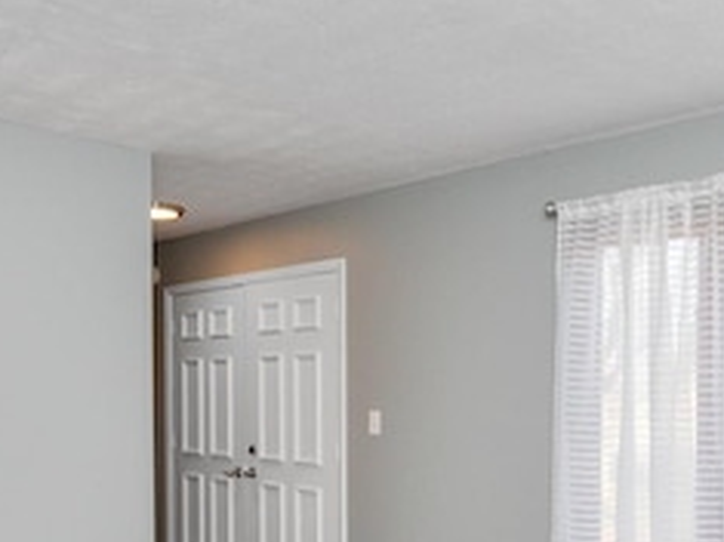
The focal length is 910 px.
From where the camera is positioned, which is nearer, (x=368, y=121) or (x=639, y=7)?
(x=639, y=7)

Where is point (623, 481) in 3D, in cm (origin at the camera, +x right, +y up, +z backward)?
(102, -82, -337)

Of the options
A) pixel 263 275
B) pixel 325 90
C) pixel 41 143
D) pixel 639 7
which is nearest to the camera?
pixel 639 7

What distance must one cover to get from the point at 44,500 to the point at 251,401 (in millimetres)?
1891

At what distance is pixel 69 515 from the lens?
371 centimetres

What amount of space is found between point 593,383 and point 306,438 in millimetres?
1976

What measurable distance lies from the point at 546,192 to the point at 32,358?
2.18 m

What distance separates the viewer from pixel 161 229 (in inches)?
241

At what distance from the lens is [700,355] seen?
10.5ft

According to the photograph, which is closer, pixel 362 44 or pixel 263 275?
pixel 362 44

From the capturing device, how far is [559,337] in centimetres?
369

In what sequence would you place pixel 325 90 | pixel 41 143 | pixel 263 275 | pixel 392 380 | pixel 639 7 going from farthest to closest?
pixel 263 275 → pixel 392 380 → pixel 41 143 → pixel 325 90 → pixel 639 7

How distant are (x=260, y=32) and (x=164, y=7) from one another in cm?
28

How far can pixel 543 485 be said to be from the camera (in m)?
3.77

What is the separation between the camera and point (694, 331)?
3.25m

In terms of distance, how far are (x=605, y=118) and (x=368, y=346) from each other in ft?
5.92

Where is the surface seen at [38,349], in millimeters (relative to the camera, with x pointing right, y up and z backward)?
(-1237, -326, -3733)

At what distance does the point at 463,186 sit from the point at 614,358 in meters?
1.19

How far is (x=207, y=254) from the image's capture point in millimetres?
5948

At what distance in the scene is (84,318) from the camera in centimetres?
387

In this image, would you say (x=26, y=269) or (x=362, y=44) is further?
(x=26, y=269)

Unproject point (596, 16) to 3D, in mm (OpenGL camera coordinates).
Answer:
(652, 686, -2550)

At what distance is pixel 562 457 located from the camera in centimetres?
361
